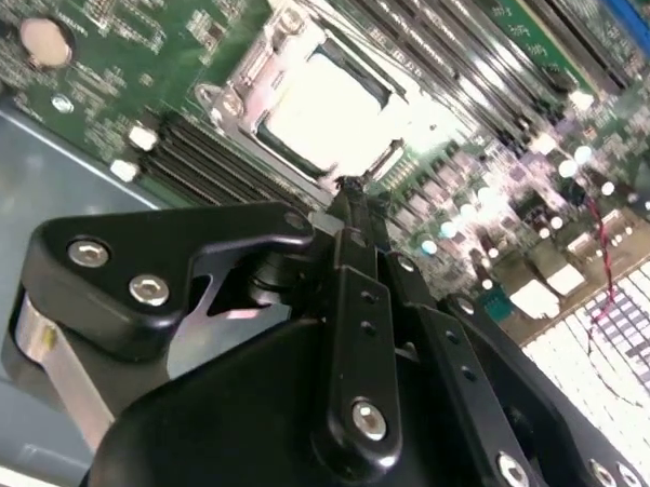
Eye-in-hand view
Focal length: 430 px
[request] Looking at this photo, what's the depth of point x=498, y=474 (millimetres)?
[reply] Approximately 62 millimetres.
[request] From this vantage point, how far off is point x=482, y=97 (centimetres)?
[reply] Looks like 19.9 centimetres.
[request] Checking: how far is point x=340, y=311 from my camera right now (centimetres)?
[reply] It's roughly 8.4 centimetres from the lens.
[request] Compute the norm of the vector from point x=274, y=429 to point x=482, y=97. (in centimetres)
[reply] The distance is about 18.5 centimetres.
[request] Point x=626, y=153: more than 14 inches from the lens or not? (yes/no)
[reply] No
